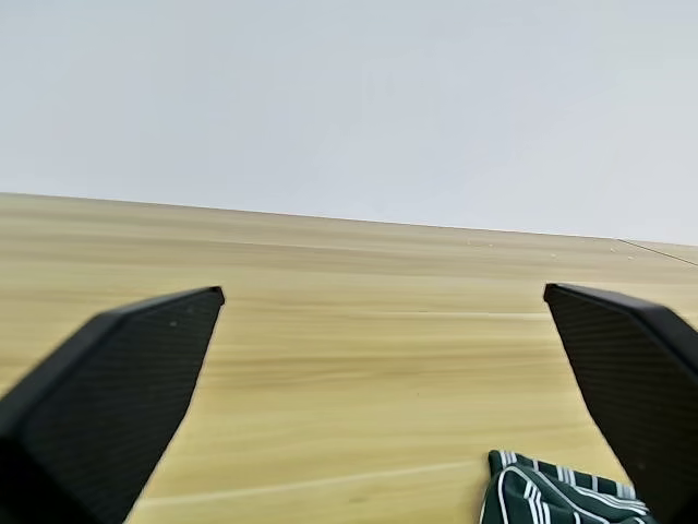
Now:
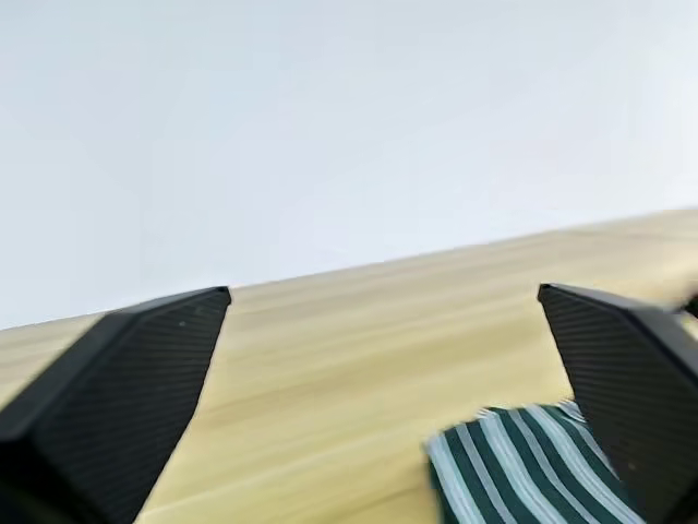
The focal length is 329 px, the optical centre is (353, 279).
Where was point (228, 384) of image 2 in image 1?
[286, 355]
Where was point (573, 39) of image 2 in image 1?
out of view
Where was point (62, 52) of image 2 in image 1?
out of view
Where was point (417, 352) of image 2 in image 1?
[510, 374]
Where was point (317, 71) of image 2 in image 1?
out of view
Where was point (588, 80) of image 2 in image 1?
out of view
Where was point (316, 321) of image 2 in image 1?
[382, 298]
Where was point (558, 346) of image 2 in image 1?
on the gripper
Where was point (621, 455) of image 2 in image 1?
on the gripper
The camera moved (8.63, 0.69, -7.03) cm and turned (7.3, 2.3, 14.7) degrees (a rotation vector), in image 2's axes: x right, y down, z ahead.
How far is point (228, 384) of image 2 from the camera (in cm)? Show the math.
In image 1: (286, 355)
Lens distortion: small
Without the rotation = (286, 355) rotated by (-7.3, -2.3, -14.7) degrees = (297, 418)
Parallax in x = 297 - 228 = 69 px
Pixels from centre = 297 - 353 = -56 px
Depth = (focal length * move right - pixels from centre * move ahead) / parallax = (329 * 8.63 - (-56) * (-7.03)) / 69 = (2839.27 - 393.68) / 69 = 2445.59 / 69 = 35.4 cm
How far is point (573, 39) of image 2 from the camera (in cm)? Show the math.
In image 1: out of view, so can't triangulate
Depth by eye: about 65.5 cm
